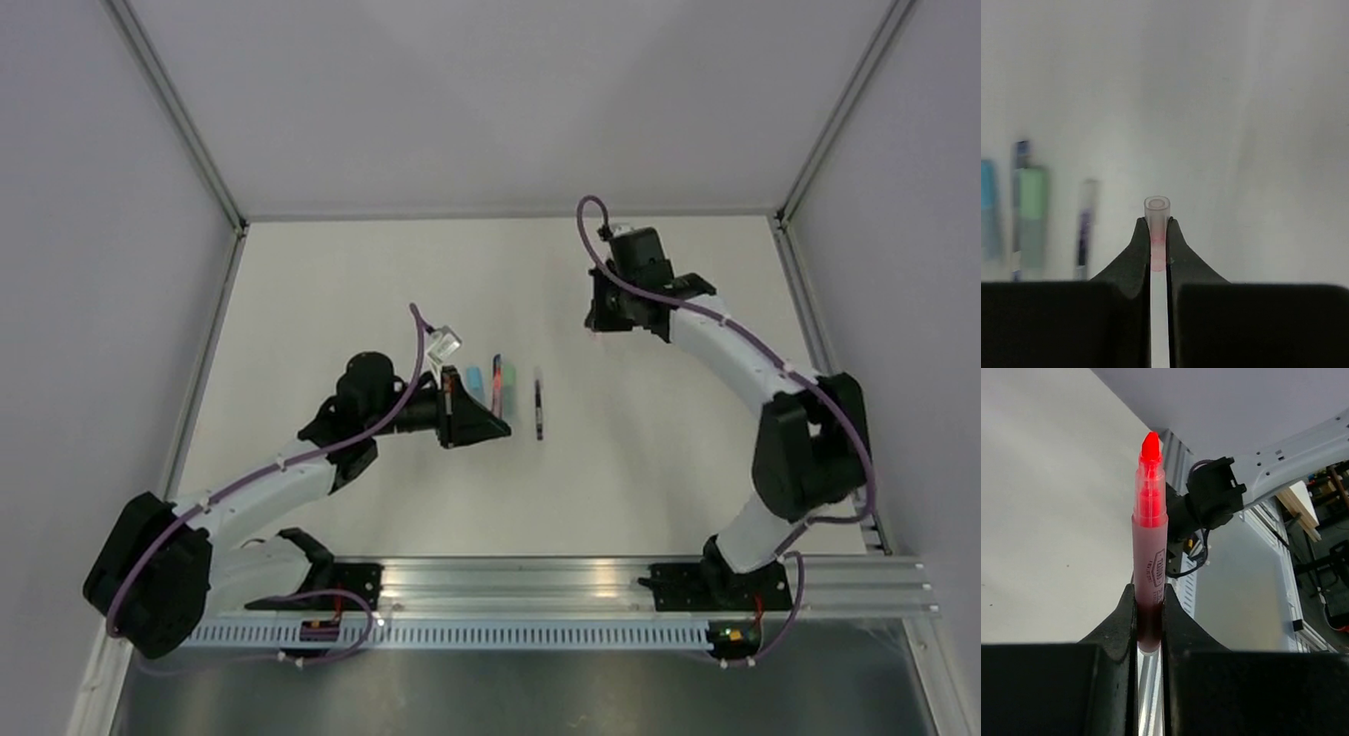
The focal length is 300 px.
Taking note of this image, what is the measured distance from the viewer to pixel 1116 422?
0.565 m

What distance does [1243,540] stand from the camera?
780mm

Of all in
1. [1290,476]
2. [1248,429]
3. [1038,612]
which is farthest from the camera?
[1248,429]

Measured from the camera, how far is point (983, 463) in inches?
12.64

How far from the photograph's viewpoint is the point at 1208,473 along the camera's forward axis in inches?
17.33

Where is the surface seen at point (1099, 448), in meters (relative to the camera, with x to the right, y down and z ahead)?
(-0.109, -0.171, 0.493)

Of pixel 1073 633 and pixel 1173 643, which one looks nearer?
pixel 1173 643

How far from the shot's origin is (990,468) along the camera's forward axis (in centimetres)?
32.6

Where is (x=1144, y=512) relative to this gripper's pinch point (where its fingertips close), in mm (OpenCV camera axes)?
(2, -31, -64)

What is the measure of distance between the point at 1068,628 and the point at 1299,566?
3.880 m

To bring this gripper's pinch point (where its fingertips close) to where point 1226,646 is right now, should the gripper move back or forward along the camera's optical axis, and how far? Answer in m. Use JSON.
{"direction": "back", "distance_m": 0.072}

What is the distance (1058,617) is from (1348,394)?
72.8 cm

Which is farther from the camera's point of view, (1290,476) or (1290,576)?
(1290,576)

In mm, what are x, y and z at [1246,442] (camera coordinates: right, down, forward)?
(200, -268, 742)

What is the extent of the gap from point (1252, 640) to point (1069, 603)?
0.407 m

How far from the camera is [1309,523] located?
1.172m

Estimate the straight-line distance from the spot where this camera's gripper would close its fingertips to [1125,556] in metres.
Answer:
0.288

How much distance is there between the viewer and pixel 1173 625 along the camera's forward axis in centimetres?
9.4

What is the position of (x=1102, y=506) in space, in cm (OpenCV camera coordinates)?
(-9.2, -6.7, 43.9)

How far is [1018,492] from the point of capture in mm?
341

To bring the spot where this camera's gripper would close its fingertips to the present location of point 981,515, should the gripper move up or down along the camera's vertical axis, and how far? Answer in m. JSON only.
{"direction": "up", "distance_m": 0.057}

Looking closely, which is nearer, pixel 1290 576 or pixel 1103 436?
pixel 1103 436

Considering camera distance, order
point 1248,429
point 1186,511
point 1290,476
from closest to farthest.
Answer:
point 1290,476 < point 1186,511 < point 1248,429

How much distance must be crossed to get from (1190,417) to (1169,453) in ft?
0.361

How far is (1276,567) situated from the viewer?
34.85 inches

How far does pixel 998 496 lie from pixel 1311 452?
0.399m

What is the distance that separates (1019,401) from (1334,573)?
4363 millimetres
